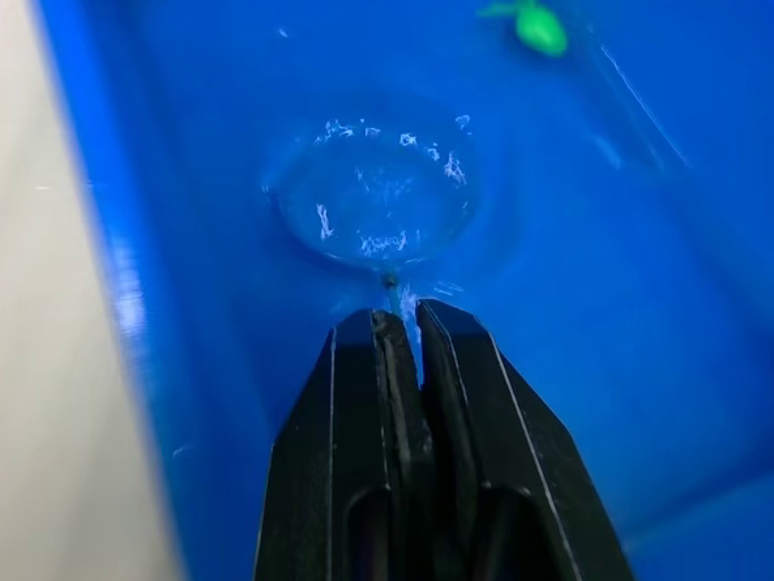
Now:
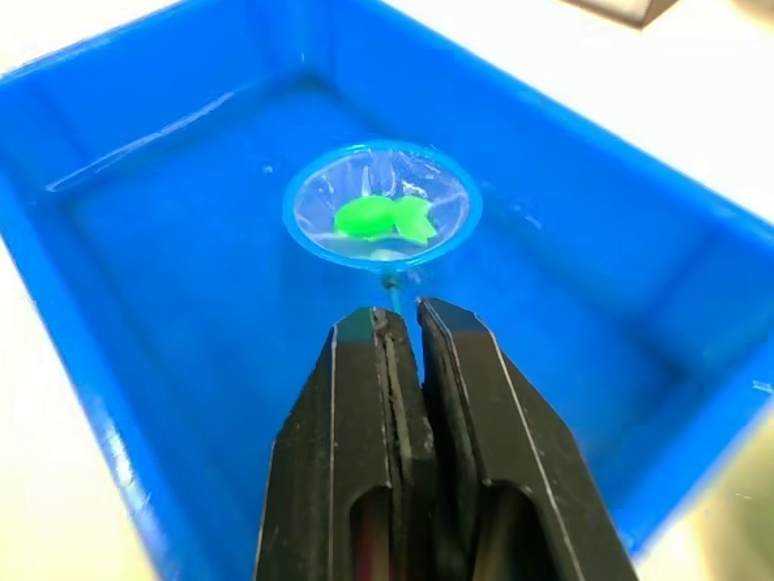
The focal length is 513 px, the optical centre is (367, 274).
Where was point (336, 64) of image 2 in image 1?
out of view
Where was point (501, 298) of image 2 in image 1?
[632, 268]
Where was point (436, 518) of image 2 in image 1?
on the gripper
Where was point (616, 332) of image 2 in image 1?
[766, 354]
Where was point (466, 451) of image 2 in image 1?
on the gripper
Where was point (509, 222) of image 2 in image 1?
[669, 171]
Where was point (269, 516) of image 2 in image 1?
on the gripper
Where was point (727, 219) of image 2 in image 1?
out of view
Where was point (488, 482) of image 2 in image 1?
on the gripper
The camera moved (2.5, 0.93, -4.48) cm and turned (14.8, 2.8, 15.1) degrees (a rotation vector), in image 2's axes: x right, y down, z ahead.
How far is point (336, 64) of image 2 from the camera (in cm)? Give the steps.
In image 1: out of view, so can't triangulate
Depth ~ 29.8 cm
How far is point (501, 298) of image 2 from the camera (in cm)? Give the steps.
In image 1: (632, 268)
Lens distortion: small
Without the rotation = (632, 268) rotated by (-14.8, -2.8, -15.1) degrees = (611, 334)
Disparity in x = 611 - 501 = 110 px
Pixels from centre = 611 - 367 = 244 px
Depth = (focal length * move right - pixels from centre * move ahead) / disparity = (513 * 2.5 - 244 * (-4.48)) / 110 = (1282.5 - (-1093.12)) / 110 = 2375.62 / 110 = 21.6 cm
